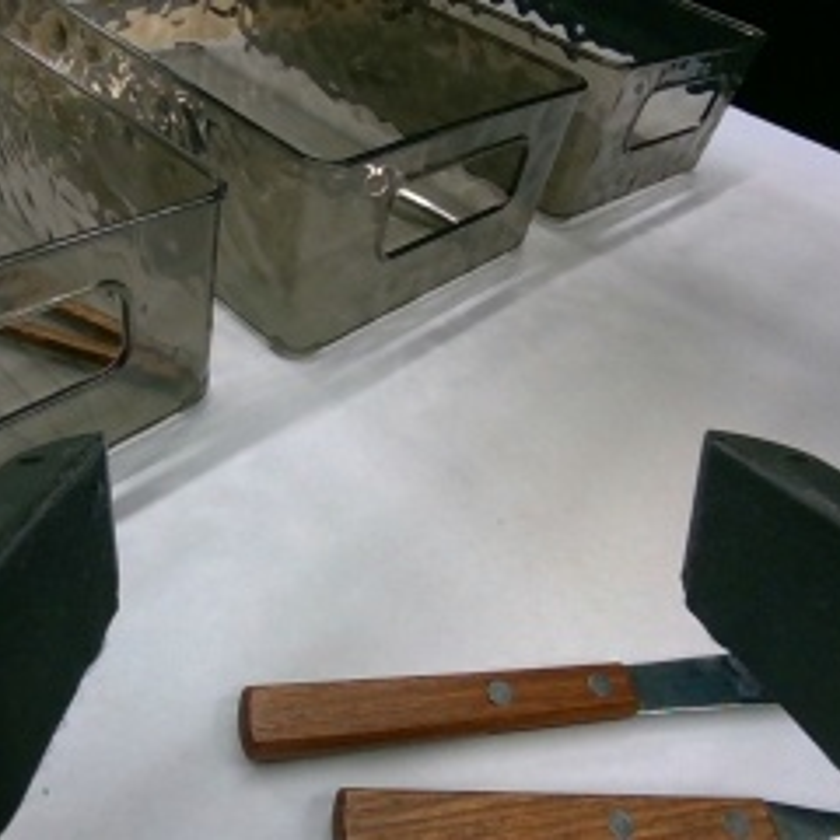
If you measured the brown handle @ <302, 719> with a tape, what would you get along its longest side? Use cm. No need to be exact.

I make the brown handle @ <302, 719> about 10 cm.

